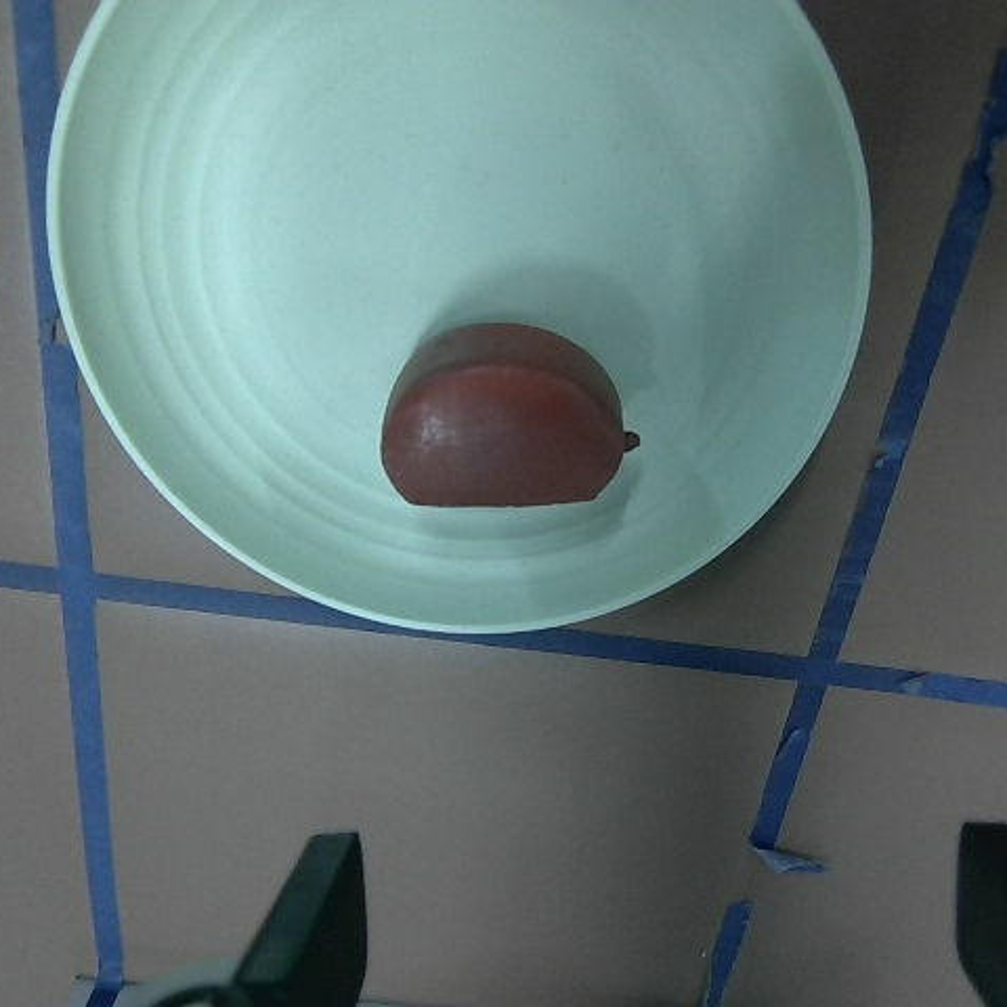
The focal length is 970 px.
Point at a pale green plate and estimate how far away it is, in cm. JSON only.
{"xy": [301, 187], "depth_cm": 24.7}
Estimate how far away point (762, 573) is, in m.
0.31
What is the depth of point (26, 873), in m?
0.36
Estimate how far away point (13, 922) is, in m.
0.38
